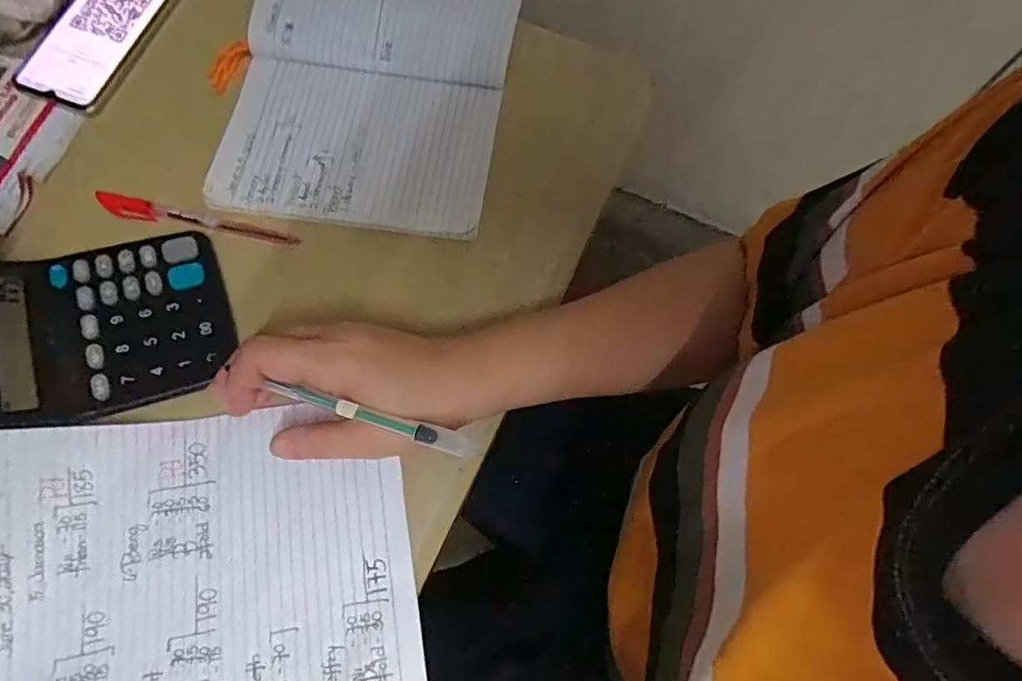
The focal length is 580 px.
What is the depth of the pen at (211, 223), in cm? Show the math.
Edge pixels: (97, 202), (300, 241)
Actual span across the line of sight ~ 14.6 cm
Apparent span = sqrt((300 - 97)**2 + (241 - 202)**2) = 207 px
Depth = focal length * actual span / apparent span = 580 * 14.6 / 207 = 40.9 cm
